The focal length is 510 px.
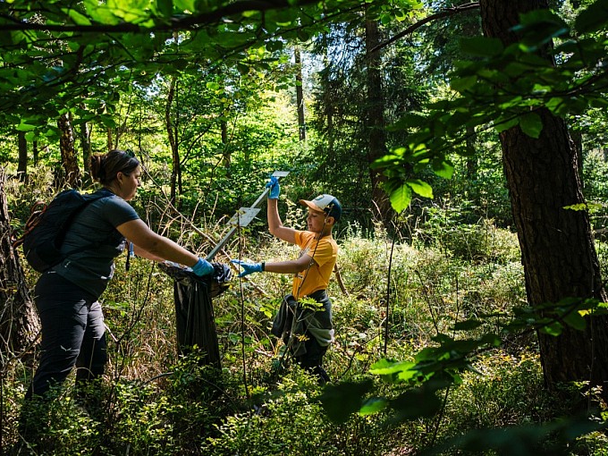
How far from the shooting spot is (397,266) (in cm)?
672

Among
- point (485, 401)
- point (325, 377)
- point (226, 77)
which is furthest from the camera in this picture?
point (226, 77)

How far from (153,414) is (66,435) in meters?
0.50

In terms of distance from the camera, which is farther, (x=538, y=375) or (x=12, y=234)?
(x=12, y=234)

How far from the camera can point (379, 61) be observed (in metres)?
13.0

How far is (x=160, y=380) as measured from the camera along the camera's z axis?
157 inches

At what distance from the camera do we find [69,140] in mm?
9231

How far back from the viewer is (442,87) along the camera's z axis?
17427 millimetres

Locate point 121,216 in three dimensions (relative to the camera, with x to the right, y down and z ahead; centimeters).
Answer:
(-108, -7, 306)

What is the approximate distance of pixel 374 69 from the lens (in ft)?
42.9

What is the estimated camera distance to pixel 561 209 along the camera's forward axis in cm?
324

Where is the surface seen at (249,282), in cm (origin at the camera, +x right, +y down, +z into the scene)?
(-48, 48, 462)

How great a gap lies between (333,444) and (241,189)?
452 inches

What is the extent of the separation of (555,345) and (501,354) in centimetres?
59

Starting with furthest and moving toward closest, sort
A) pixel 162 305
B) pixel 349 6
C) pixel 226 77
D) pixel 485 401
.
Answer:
pixel 226 77
pixel 162 305
pixel 485 401
pixel 349 6

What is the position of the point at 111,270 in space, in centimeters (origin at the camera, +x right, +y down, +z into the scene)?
(-124, 27, 333)

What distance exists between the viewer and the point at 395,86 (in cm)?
1320

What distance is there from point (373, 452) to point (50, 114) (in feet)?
7.73

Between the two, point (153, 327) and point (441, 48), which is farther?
point (441, 48)

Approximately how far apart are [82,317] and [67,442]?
0.80 m

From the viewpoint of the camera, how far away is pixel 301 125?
74.2 feet

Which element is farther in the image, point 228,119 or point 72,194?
point 228,119

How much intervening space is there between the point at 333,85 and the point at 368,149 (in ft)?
6.19
